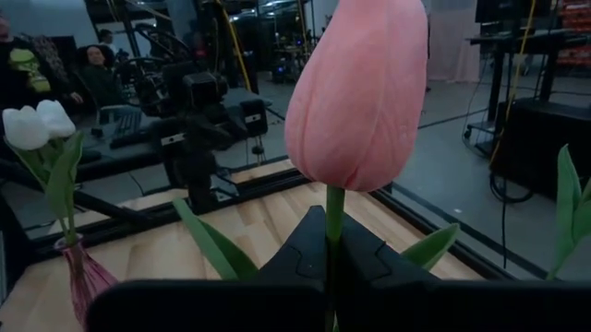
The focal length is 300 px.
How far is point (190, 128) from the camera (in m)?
0.44
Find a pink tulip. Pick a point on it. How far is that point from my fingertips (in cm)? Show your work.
Where the fingertips would meet: at (327, 218), depth ≈ 10.9 cm
Pink tulip: at (355, 92), depth ≈ 7.6 cm
Ahead = object depth − fingertip depth = 7.6 − 10.9 = -3.3 cm
Right of the fingertips ≈ 0.4 cm
Down from the fingertips ≈ -3.7 cm
Straight-line distance = √(ahead² + right² + down²) = √((-3.3)² + 0.4² + (-3.7)²) = 5.0 cm
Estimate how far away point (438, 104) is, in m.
4.05
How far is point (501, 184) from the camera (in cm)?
211.4
